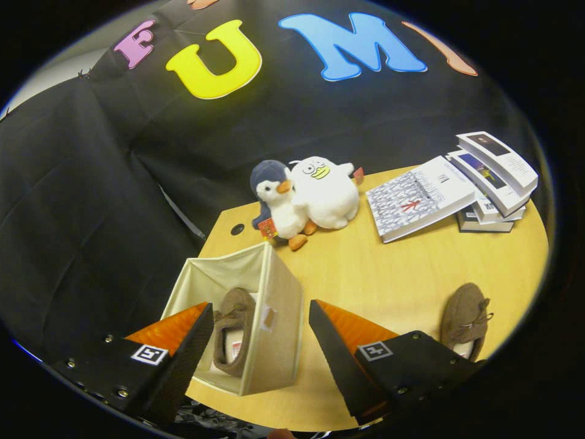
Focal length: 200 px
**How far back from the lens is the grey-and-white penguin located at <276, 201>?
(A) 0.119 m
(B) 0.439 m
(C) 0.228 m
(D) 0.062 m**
B

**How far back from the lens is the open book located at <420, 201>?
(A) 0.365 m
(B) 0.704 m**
A

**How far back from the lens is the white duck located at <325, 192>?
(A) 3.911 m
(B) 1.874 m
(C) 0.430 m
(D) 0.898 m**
C

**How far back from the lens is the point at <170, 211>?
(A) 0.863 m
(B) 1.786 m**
A

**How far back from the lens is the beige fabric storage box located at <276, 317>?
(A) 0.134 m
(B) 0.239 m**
B

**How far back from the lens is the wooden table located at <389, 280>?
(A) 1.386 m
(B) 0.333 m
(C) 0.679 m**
B

